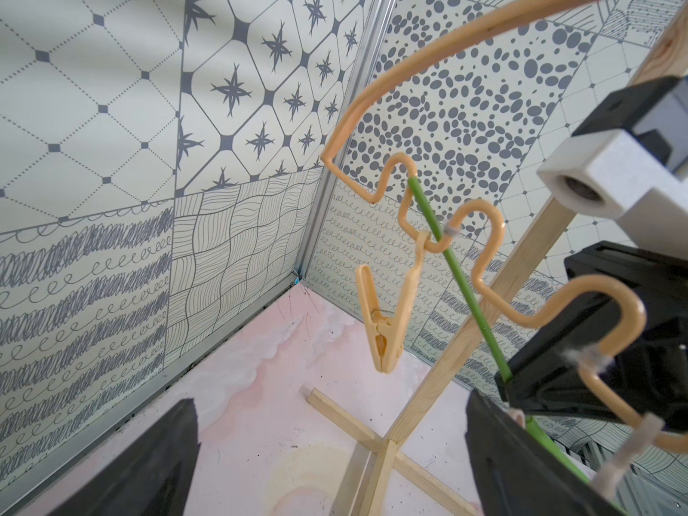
The spot at <480, 451> appears at a camera distance of 3.7 inches.
The camera sees the spot at <55, 30> at a depth of 6.9 inches.
In the real scene, the spot at <252, 70> and the spot at <55, 30> are separated by 7.6 inches, point to point.
The depth of the spot at <244, 25> is 11.8 inches.
Of the spot at <339, 25> and the spot at <252, 70>, the camera is farther from the spot at <339, 25>.
The spot at <663, 283> sits 5.6 inches from the camera.
